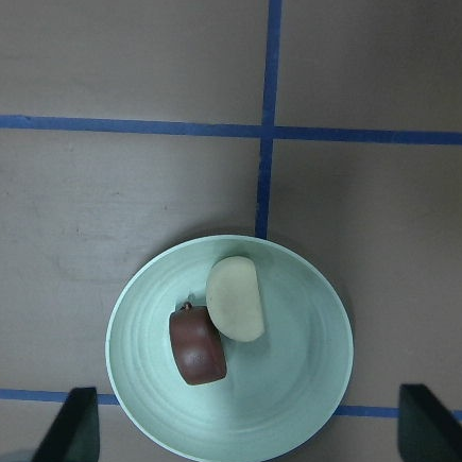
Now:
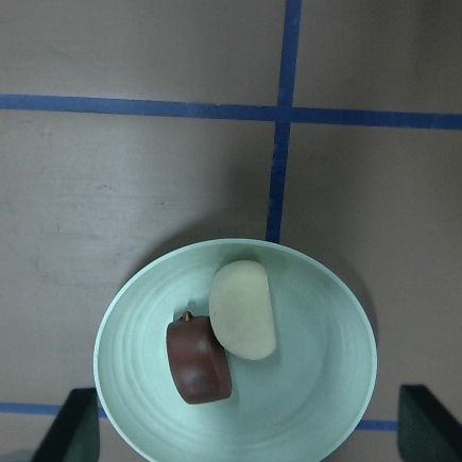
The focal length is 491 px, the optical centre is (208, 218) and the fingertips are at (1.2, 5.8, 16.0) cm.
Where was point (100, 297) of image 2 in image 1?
[111, 291]
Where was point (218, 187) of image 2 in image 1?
[213, 193]
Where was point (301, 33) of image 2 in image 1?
[279, 65]
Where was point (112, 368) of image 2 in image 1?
[121, 355]
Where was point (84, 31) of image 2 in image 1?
[102, 66]
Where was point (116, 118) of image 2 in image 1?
[128, 136]
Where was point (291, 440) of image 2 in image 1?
[281, 422]
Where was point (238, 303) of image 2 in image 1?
[231, 290]
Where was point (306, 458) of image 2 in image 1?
[293, 439]
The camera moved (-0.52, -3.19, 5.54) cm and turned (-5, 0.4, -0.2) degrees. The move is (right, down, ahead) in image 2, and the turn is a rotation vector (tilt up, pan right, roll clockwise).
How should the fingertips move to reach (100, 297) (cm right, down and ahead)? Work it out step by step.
In image 1: (111, 291)
Lens distortion: small
With the camera's turn undone = (111, 291) rotated by (5, -0.4, 0.2) degrees = (108, 247)
Parallax in y = 247 − 297 = -50 px
Pixels from centre = 247 − 218 = 29 px
Depth = (focal length × move down − pixels from centre × move ahead) ÷ parallax = (491 × (-3.19) − 29 × 5.54) ÷ (-50) = (-1566.29 − 160.66) ÷ (-50) = -1726.95 ÷ (-50) = 34.5 cm
Right of the camera = (x − centre x) × depth ÷ focal length = (100 − 208) × 34.5 ÷ 491 = -7.6 cm
Down from the camera = (y − centre y) × depth ÷ focal length = (297 − 218) × 34.5 ÷ 491 = 5.6 cm
From the fingertips = (right, down, depth) − fingertips = (-7.6, 5.6, 34.5) − (1.2, 5.8, 16.0) = (-8.8, -0.2, 18.5) cm
Between the fingers? no
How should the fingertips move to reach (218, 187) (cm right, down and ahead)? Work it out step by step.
In image 1: (213, 193)
Lens distortion: small
With the camera's turn undone = (213, 193) rotated by (5, -0.4, 0.2) degrees = (210, 150)
Parallax in y = 150 − 187 = -37 px
Pixels from centre = 150 − 218 = -68 px
Depth = (focal length × move down − pixels from centre × move ahead) ÷ parallax = (491 × (-3.19) − (-68) × 5.54) ÷ (-37) = (-1566.29 − (-376.72)) ÷ (-37) = -1189.57 ÷ (-37) = 32.2 cm
Right of the camera = (x − centre x) × depth ÷ focal length = (218 − 208) × 32.2 ÷ 491 = 0.7 cm
Down from the camera = (y − centre y) × depth ÷ focal length = (187 − 218) × 32.2 ÷ 491 = -2.0 cm
From the fingertips = (right, down, depth) − fingertips = (0.7, -2.0, 32.2) − (1.2, 5.8, 16.0) = (-0.5, -7.8, 16.2) cm
Between the fingers? no
